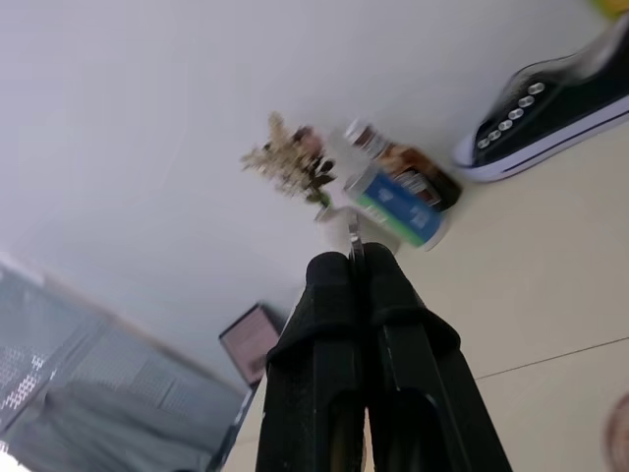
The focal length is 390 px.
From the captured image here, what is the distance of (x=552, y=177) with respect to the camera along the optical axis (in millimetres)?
421

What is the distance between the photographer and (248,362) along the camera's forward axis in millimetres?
1239

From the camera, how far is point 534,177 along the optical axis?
1.481 ft

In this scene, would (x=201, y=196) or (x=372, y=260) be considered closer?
(x=372, y=260)

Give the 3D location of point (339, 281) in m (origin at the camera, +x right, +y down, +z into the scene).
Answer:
(0.006, 0.009, 0.081)

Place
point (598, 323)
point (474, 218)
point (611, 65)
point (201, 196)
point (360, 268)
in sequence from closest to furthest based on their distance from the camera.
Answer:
point (360, 268) → point (598, 323) → point (611, 65) → point (474, 218) → point (201, 196)

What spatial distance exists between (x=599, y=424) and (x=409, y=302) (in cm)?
25.1

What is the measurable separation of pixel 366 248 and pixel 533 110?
45.2 centimetres

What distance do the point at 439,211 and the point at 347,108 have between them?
231 mm

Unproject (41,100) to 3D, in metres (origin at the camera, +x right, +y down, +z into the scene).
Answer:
(-0.592, -0.301, 0.851)

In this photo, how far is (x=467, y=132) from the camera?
0.61 meters

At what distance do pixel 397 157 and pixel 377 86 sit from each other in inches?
5.22

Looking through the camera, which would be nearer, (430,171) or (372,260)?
(372,260)

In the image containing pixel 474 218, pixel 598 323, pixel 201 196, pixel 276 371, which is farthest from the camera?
pixel 201 196

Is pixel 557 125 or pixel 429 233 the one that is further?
pixel 429 233

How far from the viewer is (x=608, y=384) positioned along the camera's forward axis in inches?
9.68

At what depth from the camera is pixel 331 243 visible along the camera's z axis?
0.66m

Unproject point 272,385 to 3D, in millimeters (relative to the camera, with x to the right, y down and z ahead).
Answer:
(-6, 25, 64)

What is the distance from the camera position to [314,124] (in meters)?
0.69

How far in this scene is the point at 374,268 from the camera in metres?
0.09

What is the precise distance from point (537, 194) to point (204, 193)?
2.170ft

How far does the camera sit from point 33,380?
133.1 centimetres

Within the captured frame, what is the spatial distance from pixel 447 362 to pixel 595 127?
1.479ft
